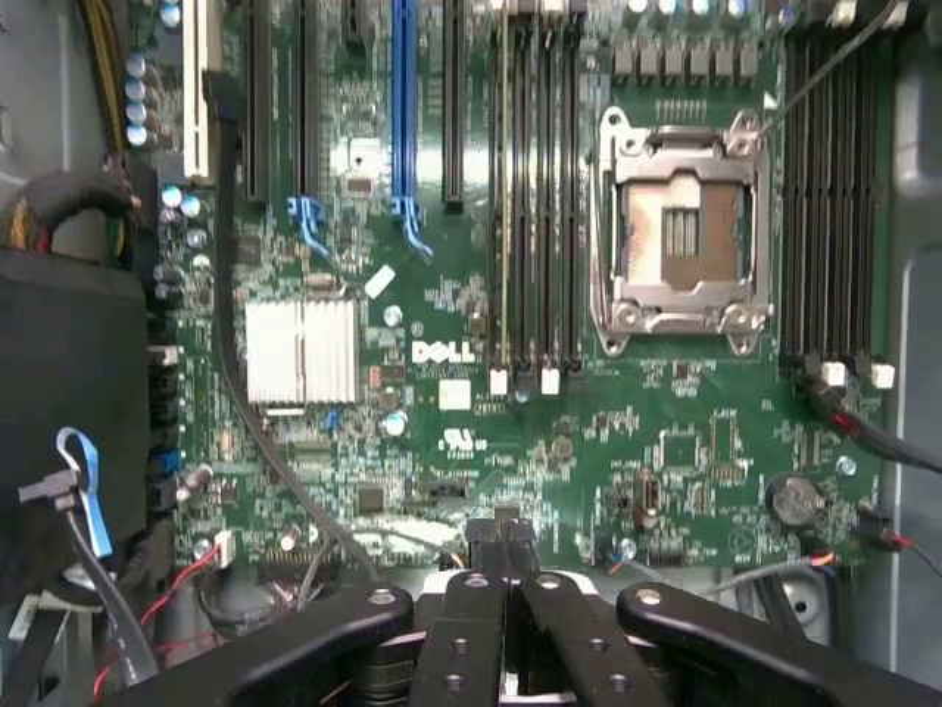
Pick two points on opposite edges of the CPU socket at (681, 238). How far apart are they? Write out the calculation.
Real span ≈ 8.5 cm
Edge pixels: (681, 127), (681, 333)
Span in the image = 333 - 127 = 206 px
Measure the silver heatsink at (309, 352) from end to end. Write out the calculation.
Real span ≈ 4.5 cm
Edge pixels: (246, 352), (356, 352)
Span in the image = 356 - 246 = 110 px
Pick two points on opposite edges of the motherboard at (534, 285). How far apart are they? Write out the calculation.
Real span ≈ 30.7 cm
Edge pixels: (155, 285), (883, 285)
Span in the image = 883 - 155 = 728 px
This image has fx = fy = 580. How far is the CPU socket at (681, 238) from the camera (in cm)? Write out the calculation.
Depth = focal length × real span / span in the image = 580 × 8.5 / 206 = 23.9 cm
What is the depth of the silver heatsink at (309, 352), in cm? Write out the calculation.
Depth = focal length × real span / span in the image = 580 × 4.5 / 110 = 23.7 cm
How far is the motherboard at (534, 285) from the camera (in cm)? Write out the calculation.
Depth = focal length × real span / span in the image = 580 × 30.7 / 728 = 24.5 cm
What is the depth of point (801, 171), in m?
0.24
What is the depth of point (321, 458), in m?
0.25
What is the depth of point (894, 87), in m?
0.25
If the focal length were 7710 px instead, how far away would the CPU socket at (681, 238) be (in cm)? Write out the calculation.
Depth = focal length × real span / span in the image = 7710 × 8.5 / 206 = 318.1 cm
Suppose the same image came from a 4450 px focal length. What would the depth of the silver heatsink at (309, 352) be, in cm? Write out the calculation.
Depth = focal length × real span / span in the image = 4450 × 4.5 / 110 = 182.0 cm
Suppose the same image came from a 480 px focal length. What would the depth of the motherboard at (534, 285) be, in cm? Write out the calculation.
Depth = focal length × real span / span in the image = 480 × 30.7 / 728 = 20.2 cm
